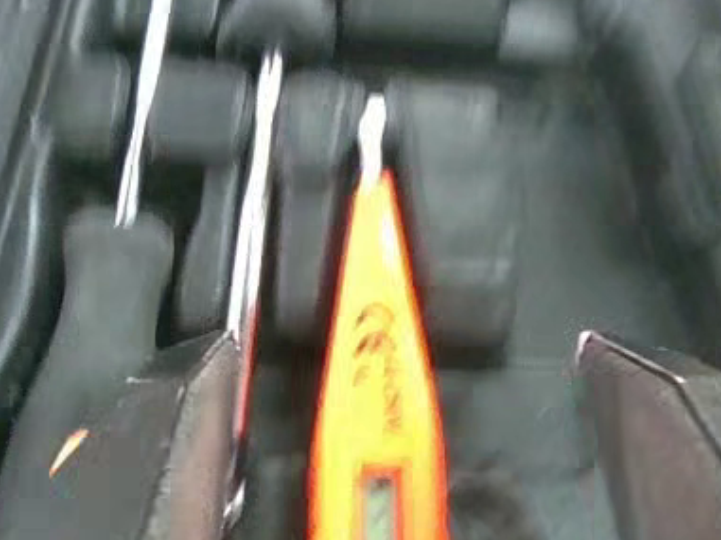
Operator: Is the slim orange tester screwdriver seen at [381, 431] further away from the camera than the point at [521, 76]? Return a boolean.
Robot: False
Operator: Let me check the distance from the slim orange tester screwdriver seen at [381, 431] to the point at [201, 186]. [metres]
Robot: Approximately 0.061 metres.
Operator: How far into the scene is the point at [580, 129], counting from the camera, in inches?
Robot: Approximately 6.7 inches.
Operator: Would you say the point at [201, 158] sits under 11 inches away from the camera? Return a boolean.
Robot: True
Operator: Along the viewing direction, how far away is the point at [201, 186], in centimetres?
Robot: Approximately 13.8 centimetres.
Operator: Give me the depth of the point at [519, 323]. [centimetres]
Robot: Approximately 14.2 centimetres.
